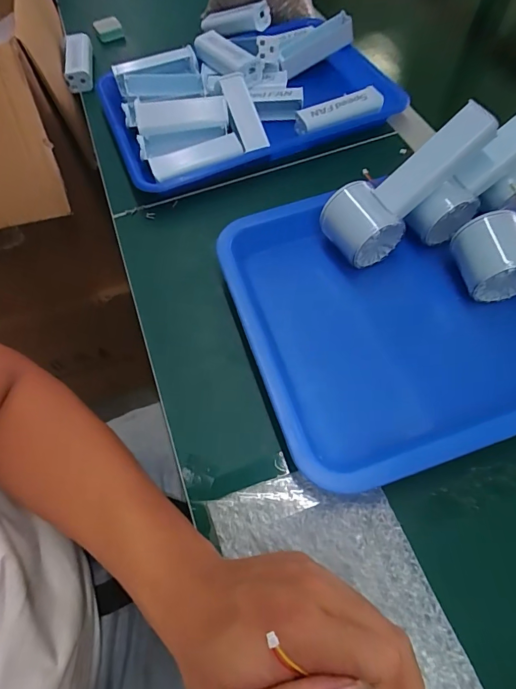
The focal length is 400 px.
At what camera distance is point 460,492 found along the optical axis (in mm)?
286

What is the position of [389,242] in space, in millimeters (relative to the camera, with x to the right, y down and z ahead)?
(119, -92, 358)

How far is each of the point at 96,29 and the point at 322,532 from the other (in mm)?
767

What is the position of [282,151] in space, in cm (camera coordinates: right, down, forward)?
(2.7, -21.6, 44.6)

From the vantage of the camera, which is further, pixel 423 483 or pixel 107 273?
pixel 107 273

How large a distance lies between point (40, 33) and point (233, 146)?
1.213 feet

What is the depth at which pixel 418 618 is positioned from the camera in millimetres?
245

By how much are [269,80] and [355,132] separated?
0.132 metres

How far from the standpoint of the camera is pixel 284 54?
0.504 metres

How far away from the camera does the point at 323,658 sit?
0.176 metres

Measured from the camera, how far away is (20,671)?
246 mm

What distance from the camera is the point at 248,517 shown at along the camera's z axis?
28.2 centimetres

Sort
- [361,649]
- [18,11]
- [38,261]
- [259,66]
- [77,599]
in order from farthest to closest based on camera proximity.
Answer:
[38,261], [18,11], [259,66], [77,599], [361,649]

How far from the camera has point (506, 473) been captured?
28.9cm

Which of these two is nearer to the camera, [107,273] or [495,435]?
[495,435]

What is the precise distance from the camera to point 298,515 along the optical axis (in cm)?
28.1

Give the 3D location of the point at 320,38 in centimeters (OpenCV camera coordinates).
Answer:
(8.0, -38.9, 50.7)

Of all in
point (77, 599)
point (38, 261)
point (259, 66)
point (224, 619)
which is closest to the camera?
point (224, 619)

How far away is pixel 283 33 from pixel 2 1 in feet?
1.271

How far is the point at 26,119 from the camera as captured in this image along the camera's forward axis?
0.430m

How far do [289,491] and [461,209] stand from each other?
280 mm

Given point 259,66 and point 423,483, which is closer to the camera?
point 423,483

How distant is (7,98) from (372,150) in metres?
0.406
